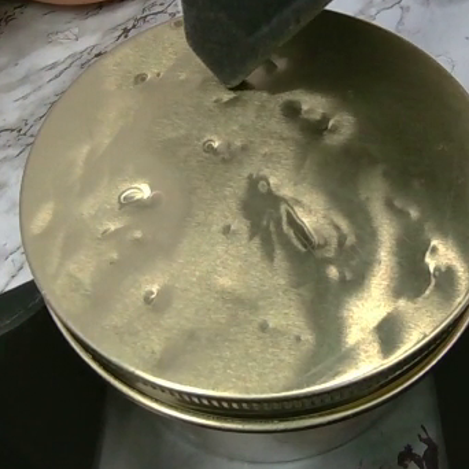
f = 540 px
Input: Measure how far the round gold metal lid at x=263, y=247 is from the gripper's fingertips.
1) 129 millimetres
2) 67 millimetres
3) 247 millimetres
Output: 2
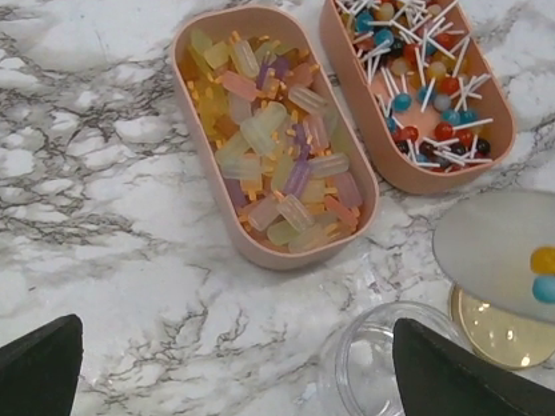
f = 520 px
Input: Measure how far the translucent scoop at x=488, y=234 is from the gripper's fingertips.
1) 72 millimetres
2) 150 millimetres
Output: 2
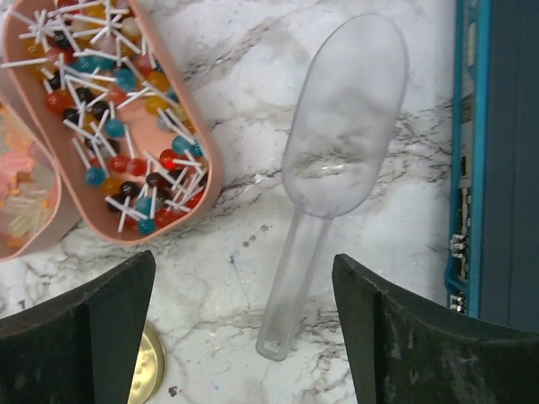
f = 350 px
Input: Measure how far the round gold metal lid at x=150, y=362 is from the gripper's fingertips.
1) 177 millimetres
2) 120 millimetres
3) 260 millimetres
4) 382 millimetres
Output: 1
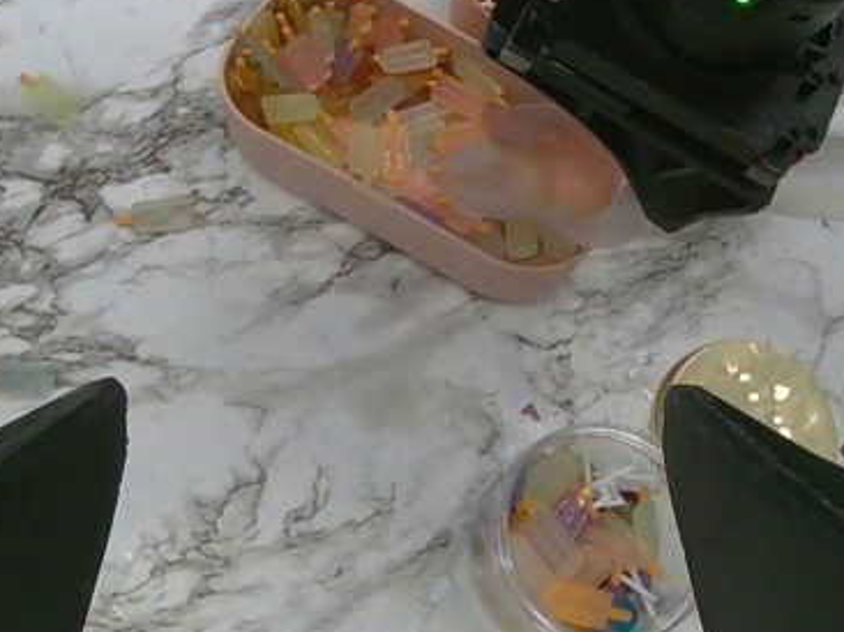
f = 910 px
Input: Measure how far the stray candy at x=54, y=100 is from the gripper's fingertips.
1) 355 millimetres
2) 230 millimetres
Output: 1
